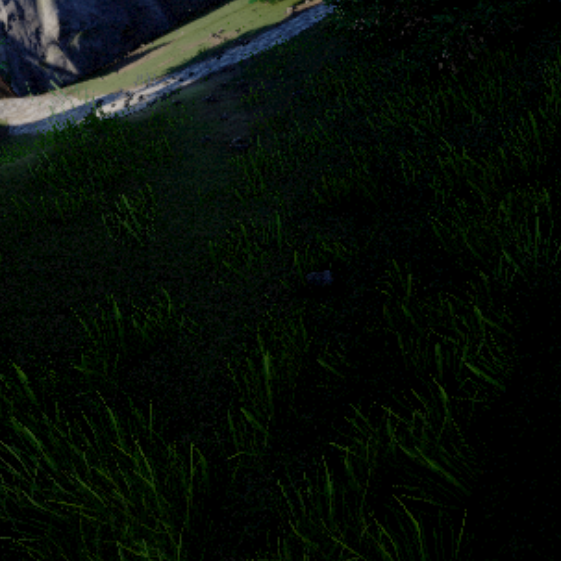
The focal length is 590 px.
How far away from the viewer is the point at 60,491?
401 cm

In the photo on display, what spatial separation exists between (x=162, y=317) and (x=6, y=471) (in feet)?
5.24

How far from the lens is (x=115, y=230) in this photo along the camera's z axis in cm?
788

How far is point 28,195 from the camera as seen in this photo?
916 centimetres

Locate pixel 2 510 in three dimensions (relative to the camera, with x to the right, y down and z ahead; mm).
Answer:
(-1662, 1401, 4302)

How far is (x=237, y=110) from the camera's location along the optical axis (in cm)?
1272

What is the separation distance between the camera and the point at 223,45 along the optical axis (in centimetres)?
2314

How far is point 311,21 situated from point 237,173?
11.7 m

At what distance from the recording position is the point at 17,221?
27.1ft

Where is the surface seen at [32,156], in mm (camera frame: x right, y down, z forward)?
(-4315, -2320, 11696)

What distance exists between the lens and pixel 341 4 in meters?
15.9

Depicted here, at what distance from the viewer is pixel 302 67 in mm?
14088

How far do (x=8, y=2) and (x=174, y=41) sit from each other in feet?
45.1

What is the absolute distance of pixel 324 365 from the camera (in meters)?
4.52

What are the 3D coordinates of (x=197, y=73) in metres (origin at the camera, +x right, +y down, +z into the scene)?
(-2.67, -7.12, 20.55)
